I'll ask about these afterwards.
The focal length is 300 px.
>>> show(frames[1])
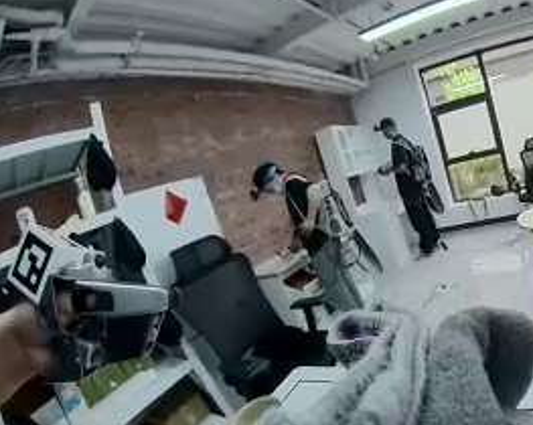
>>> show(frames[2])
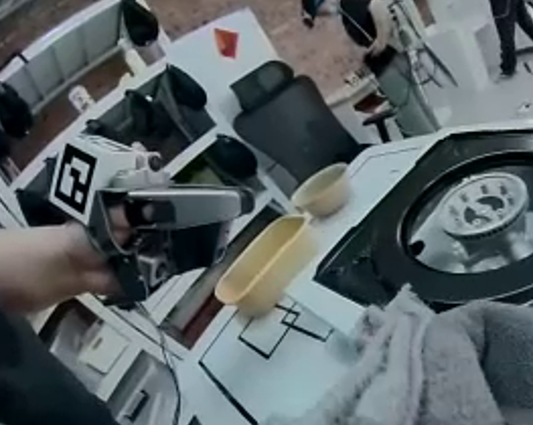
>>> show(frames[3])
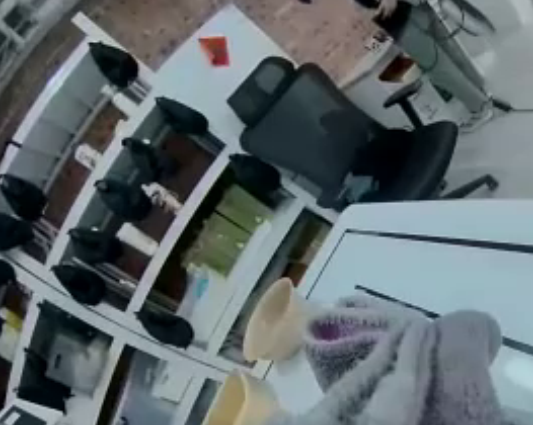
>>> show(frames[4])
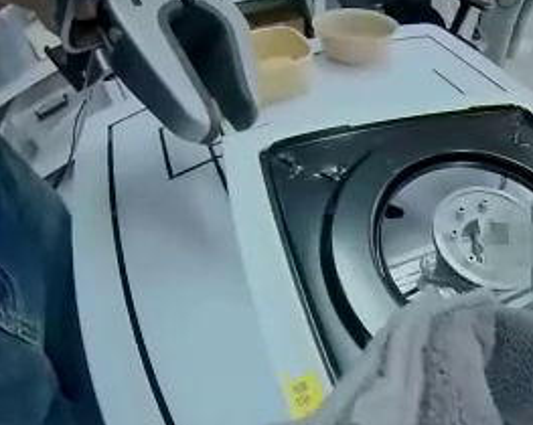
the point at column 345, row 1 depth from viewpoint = 1.1 meters
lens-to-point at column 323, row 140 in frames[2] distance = 1.7 meters
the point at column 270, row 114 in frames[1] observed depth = 3.7 meters
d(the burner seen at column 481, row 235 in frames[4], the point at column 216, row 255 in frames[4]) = 0.2 meters
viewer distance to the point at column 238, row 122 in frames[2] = 1.7 meters
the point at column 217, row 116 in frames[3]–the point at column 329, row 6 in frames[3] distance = 1.6 meters
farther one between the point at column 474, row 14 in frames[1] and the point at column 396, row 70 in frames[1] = the point at column 396, row 70 in frames[1]
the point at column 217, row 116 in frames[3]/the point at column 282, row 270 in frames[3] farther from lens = the point at column 282, row 270 in frames[3]
